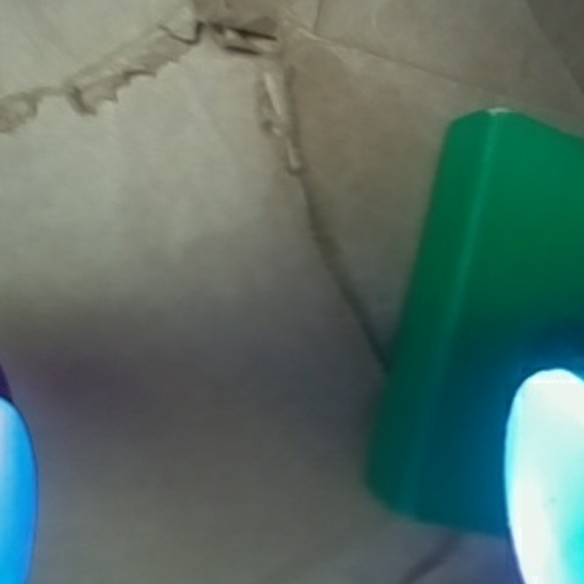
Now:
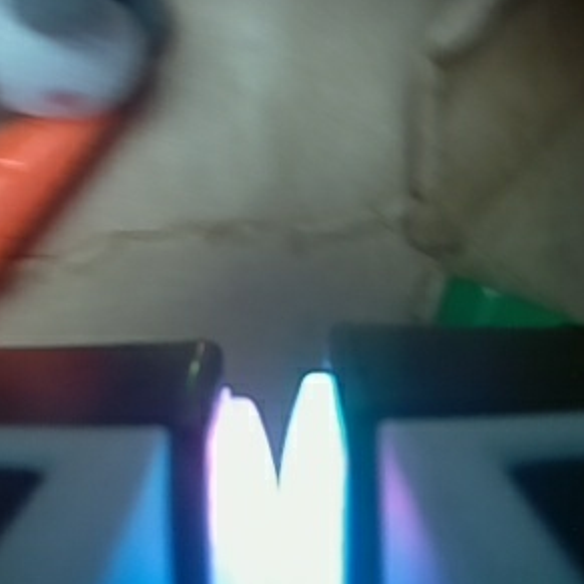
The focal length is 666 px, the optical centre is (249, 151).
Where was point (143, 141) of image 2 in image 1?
out of view
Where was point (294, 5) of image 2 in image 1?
out of view
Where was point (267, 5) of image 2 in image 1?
out of view
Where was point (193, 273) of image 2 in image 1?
out of view
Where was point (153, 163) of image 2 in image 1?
out of view
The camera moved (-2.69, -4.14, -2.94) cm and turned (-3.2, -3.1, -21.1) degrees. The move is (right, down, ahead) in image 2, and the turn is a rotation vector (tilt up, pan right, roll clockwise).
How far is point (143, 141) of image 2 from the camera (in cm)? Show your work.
In image 1: out of view, so can't triangulate
Estimated depth ~ 14.2 cm
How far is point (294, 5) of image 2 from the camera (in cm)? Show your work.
In image 1: out of view, so can't triangulate
Estimated depth ~ 14.3 cm
